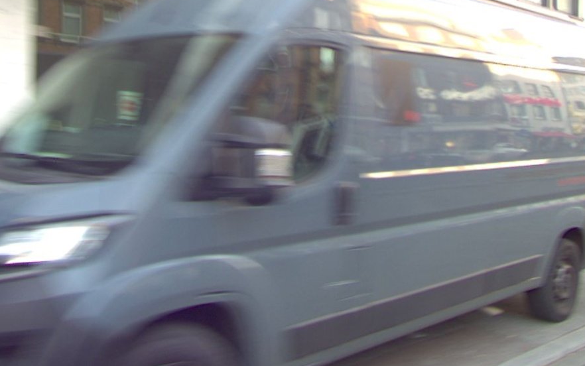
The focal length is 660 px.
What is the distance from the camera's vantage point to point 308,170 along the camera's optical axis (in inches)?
132

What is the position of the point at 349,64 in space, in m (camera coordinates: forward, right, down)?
(3.51, 0.29, -0.60)

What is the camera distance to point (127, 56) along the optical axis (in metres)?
3.63

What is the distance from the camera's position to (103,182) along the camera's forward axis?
8.73 ft

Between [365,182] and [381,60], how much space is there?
2.19 feet

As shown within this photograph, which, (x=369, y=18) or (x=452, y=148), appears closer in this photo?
(x=369, y=18)

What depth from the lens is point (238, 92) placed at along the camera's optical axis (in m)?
3.01

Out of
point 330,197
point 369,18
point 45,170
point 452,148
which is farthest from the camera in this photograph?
point 452,148

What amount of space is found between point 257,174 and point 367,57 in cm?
117

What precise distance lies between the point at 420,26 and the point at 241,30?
132cm

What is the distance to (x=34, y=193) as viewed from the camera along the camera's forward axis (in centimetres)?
263

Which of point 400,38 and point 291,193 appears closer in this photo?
point 291,193

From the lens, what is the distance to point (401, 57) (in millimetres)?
3919

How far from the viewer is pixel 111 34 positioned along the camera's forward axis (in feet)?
13.2

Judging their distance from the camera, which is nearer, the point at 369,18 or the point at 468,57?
the point at 369,18

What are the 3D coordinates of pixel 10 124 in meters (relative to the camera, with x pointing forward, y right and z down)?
(3.81, -1.70, -0.34)

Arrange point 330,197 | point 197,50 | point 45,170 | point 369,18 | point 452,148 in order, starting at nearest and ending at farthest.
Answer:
1. point 45,170
2. point 197,50
3. point 330,197
4. point 369,18
5. point 452,148

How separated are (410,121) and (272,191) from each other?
1226mm

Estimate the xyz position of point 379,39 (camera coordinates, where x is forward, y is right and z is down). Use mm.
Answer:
(3663, 474, -761)

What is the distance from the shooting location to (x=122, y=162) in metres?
2.78

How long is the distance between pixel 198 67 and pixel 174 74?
0.13m

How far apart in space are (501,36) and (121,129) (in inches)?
114

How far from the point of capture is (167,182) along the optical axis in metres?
2.75
